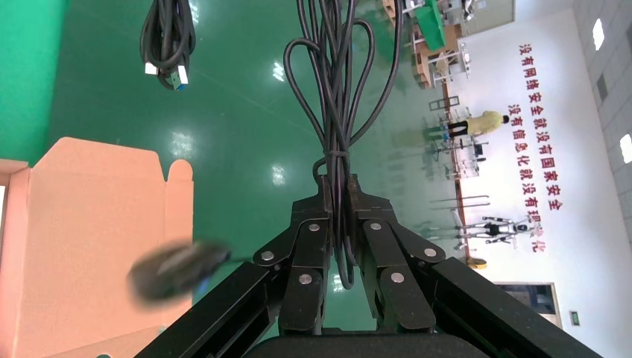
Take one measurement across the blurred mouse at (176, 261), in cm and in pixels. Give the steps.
True span ~ 9.4 cm
Edge pixels: (167, 243), (191, 291)
Span in the image = sqrt((191 - 167)**2 + (291 - 243)**2) = 54 px
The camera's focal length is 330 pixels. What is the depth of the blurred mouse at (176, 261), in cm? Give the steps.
Distance from the camera = focal length * true span / span in the image = 330 * 9.4 / 54 = 57.4 cm
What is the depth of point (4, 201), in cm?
39.5
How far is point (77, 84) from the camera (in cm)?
51.0
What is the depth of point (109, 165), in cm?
47.2
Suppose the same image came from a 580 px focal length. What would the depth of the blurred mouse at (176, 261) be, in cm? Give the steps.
Distance from the camera = focal length * true span / span in the image = 580 * 9.4 / 54 = 101.0 cm
